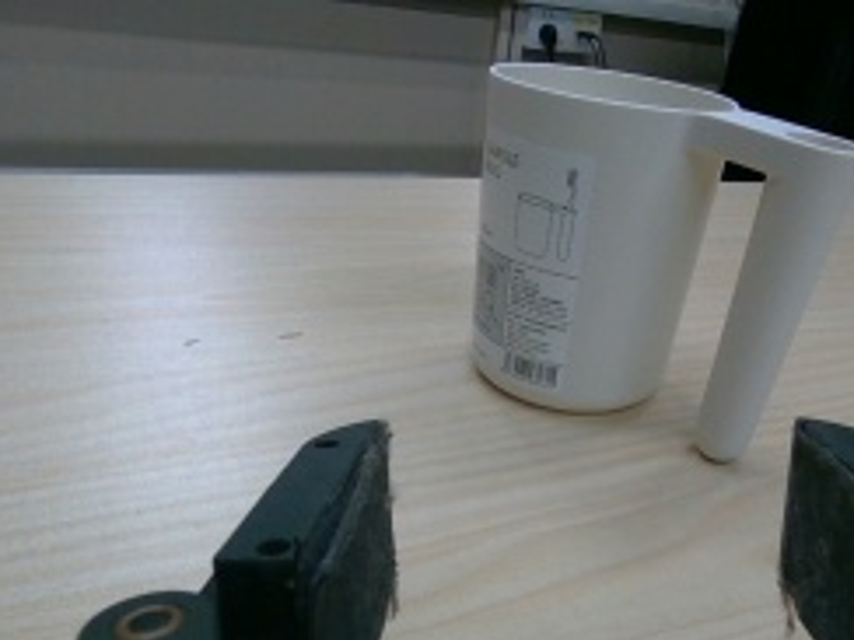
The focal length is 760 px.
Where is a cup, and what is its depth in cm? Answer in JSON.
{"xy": [586, 246], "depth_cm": 21.7}
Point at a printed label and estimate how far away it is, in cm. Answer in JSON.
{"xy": [537, 267], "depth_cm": 22.5}
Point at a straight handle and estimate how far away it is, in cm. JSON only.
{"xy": [771, 295], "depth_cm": 20.4}
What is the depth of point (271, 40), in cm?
142.5
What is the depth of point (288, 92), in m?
1.488
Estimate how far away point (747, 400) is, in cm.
22.3
